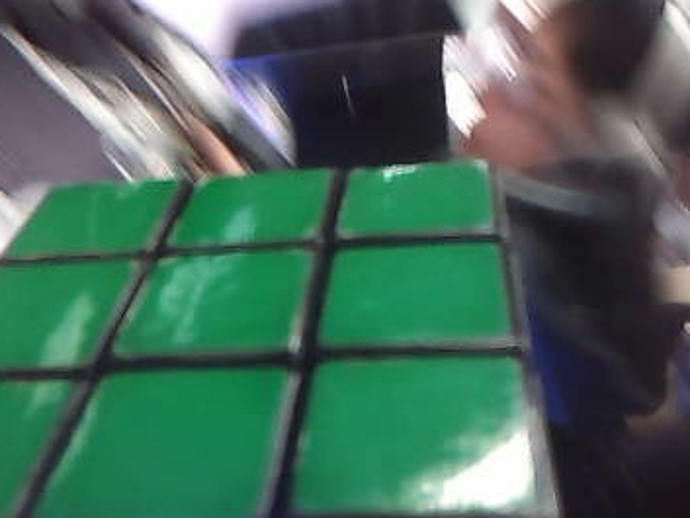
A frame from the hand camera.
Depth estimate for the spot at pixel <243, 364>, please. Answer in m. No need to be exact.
Looks like 0.08 meters.
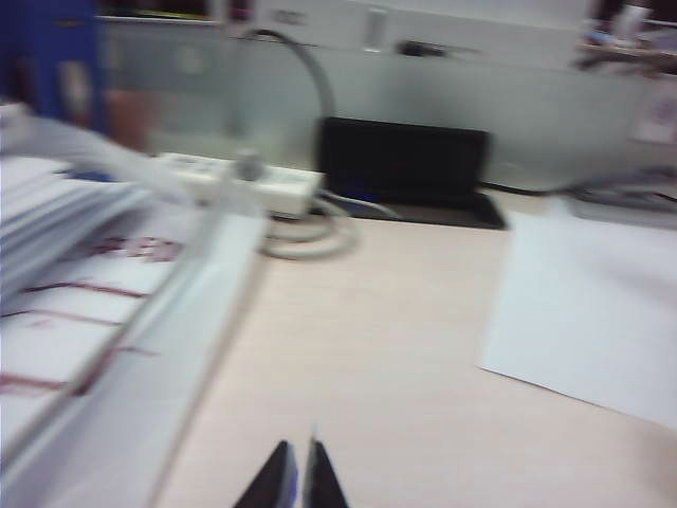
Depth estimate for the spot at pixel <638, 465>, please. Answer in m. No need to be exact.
Looks like 0.29 meters.
